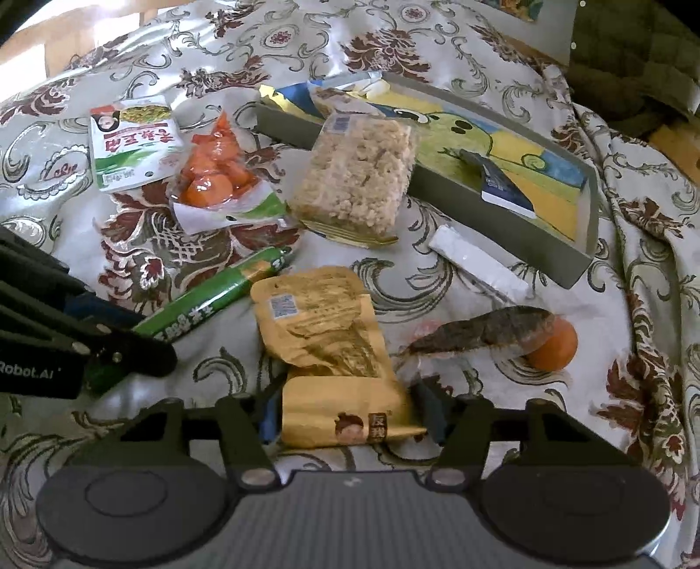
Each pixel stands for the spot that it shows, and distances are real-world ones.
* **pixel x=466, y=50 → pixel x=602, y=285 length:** 50cm
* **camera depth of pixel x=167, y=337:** 15cm
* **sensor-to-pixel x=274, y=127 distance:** 29cm
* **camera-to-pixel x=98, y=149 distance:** 20cm
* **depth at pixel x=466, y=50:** 44cm
